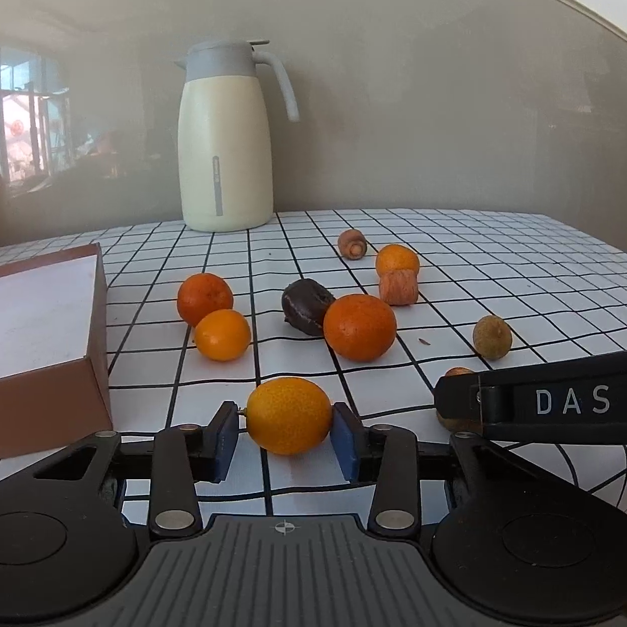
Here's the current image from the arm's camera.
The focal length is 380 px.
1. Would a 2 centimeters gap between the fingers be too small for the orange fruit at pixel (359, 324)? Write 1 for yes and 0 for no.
1
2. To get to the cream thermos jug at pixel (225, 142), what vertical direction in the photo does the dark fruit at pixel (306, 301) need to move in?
up
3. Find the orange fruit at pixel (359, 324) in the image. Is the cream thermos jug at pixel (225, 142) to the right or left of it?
left
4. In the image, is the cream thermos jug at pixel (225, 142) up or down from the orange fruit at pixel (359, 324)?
up
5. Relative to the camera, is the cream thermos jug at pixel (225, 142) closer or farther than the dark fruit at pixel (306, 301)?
farther
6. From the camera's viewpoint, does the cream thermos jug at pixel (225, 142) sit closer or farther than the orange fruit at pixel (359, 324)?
farther
